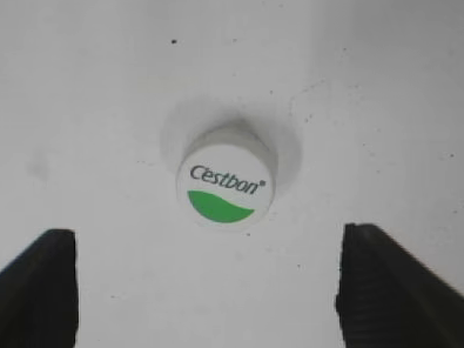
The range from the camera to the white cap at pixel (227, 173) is 0.18 m.
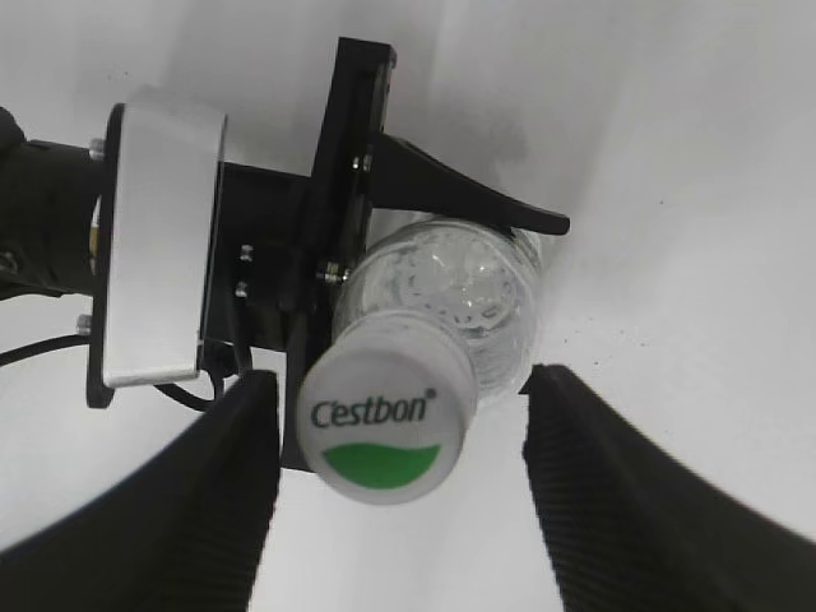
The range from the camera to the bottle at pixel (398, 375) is 0.08 m.
